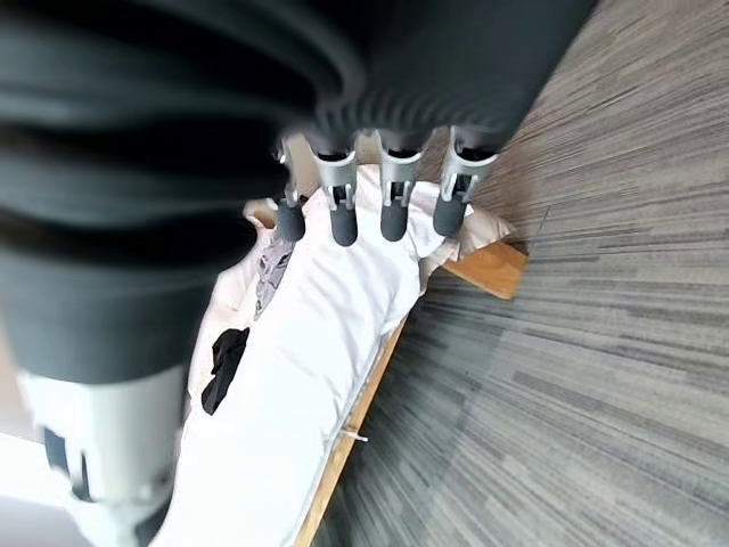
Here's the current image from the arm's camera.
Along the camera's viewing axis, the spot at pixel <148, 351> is 7 cm out.
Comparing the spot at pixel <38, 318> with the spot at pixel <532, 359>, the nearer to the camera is the spot at pixel <38, 318>.
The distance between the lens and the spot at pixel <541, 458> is 72 cm.
